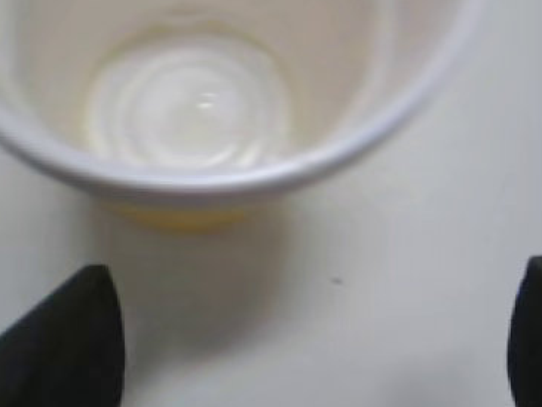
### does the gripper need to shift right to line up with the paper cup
No.

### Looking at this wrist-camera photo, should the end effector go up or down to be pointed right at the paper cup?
Up.

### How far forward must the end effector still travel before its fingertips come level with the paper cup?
54 mm.

